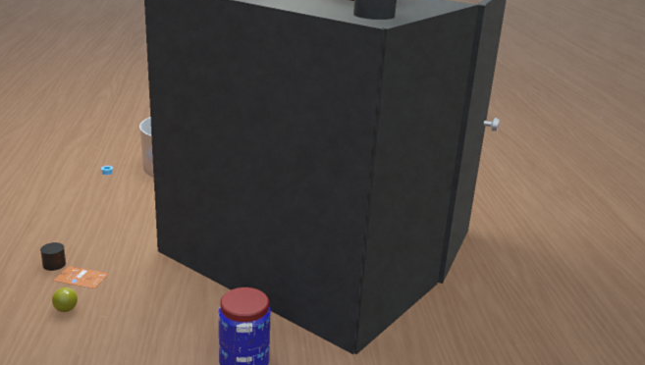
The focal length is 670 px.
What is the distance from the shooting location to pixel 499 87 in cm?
258.2

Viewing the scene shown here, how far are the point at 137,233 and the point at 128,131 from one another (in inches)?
24.30

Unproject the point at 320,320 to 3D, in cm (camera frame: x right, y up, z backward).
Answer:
(-0.3, -23.2, -113.3)

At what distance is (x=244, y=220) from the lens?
3.843ft

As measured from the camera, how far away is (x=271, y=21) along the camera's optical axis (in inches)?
39.22

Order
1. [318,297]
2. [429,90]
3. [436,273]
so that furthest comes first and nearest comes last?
[436,273]
[318,297]
[429,90]

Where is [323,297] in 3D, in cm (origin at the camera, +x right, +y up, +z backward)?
(0.1, -19.0, -111.2)

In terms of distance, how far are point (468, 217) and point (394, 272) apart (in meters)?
0.399

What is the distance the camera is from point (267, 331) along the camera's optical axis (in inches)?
40.56

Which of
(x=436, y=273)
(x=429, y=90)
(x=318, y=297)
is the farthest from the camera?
(x=436, y=273)

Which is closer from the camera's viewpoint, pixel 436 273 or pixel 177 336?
pixel 177 336

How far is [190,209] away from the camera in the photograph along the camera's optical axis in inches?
49.43

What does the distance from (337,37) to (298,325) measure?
51.2cm

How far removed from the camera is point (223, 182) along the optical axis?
117.6 centimetres

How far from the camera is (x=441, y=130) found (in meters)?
1.121

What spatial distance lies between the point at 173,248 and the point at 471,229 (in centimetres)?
66.6

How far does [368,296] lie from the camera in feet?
3.554

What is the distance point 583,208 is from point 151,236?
1.030m

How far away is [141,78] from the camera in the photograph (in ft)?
8.042

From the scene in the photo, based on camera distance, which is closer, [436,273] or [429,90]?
[429,90]

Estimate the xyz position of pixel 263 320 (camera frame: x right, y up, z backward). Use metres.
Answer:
(-0.089, -0.208, -1.013)

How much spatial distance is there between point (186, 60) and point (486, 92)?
0.583 m
